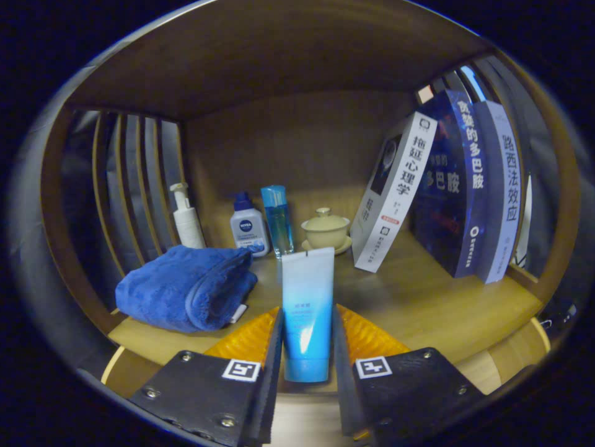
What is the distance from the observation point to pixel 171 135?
0.339m

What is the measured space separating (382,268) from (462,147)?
0.214 metres

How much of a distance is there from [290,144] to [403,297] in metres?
0.352

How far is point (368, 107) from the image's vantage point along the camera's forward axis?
0.334m

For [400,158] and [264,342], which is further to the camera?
[400,158]

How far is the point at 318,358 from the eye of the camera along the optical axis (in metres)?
0.102

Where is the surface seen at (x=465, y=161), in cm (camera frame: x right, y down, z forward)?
(17.6, -7.9, 15.1)

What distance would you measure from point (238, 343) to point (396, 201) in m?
0.227

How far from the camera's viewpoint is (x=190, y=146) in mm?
386

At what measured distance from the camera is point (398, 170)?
0.691 ft

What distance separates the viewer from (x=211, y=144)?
383 millimetres

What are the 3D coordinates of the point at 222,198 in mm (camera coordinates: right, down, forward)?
(-160, -63, 413)

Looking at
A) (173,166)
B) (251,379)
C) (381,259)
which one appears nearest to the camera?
(251,379)

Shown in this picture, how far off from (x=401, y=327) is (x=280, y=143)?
39.1 centimetres

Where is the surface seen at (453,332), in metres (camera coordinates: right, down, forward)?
(0.141, 0.113, 0.117)

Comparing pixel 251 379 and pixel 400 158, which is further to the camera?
pixel 400 158

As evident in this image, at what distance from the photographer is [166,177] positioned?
1.069ft

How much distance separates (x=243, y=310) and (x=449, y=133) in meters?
0.337

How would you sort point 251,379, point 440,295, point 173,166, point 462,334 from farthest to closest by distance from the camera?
point 173,166 > point 440,295 > point 462,334 > point 251,379

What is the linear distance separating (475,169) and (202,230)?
50.7 cm

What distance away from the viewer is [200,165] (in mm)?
397

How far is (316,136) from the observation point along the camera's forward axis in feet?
1.192
